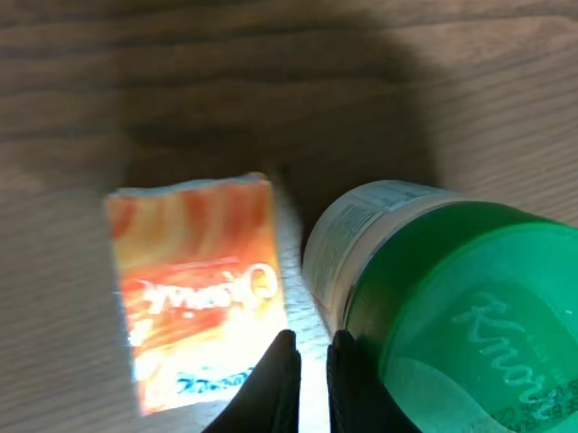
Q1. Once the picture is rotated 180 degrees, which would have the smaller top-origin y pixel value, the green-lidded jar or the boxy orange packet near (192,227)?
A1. the green-lidded jar

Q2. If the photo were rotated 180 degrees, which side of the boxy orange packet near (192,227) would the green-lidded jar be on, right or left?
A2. left

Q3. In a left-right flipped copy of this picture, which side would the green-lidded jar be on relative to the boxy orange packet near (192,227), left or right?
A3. left

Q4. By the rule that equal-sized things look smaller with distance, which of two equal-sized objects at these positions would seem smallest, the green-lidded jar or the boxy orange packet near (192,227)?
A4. the boxy orange packet

